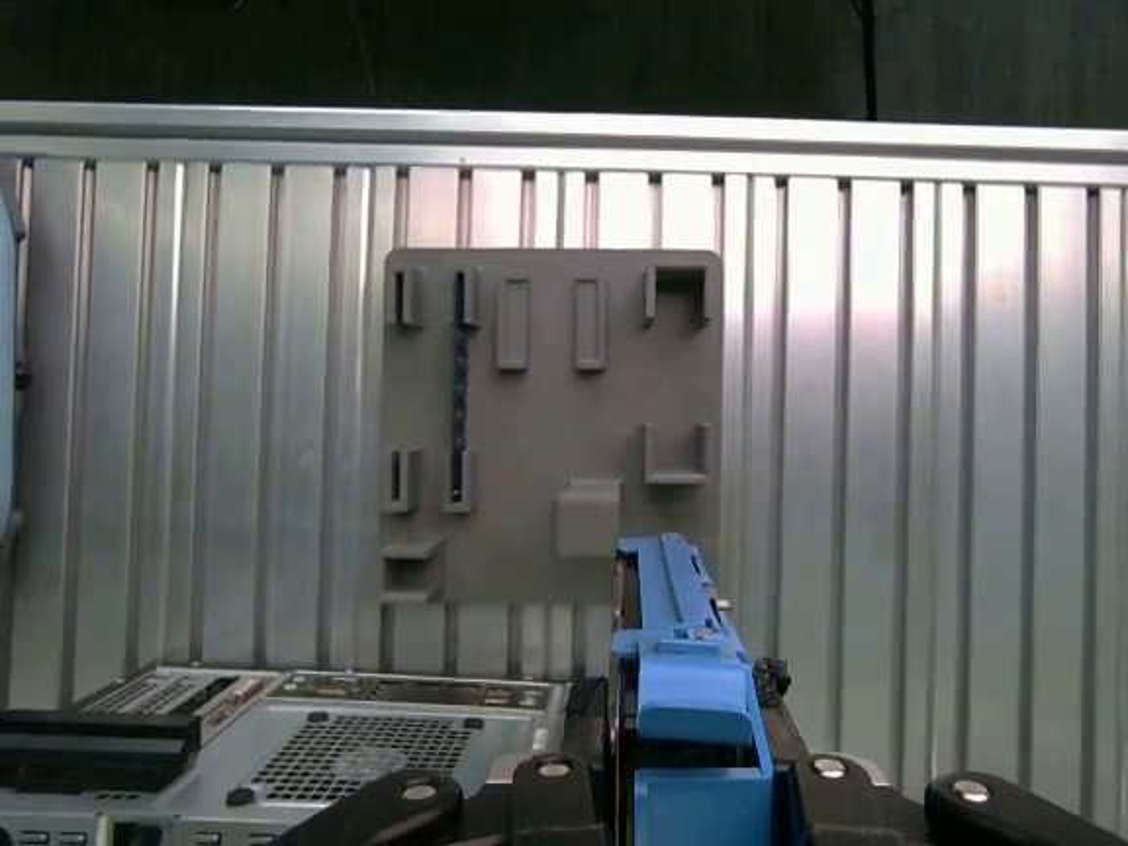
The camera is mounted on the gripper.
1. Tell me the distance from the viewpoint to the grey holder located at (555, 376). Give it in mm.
About 467 millimeters.
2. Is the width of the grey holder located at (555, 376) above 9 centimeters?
Yep.
